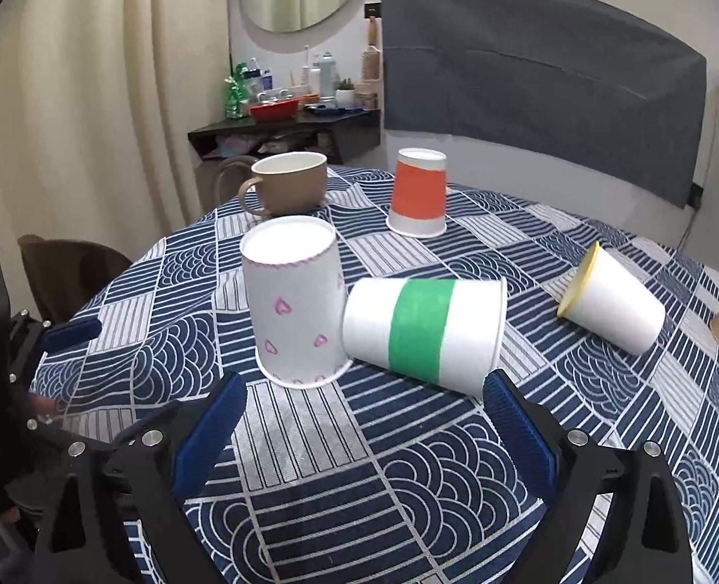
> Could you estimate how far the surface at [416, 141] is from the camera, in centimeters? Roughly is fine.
I'd estimate 93 centimeters.
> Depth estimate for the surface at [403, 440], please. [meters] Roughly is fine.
About 0.16 meters.
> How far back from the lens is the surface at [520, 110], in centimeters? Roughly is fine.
Its depth is about 72 centimeters.
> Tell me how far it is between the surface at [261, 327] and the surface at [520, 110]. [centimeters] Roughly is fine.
Looks like 96 centimeters.
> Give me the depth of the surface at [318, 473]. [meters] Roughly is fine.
It's roughly 0.14 meters from the lens.
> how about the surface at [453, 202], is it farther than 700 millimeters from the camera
No
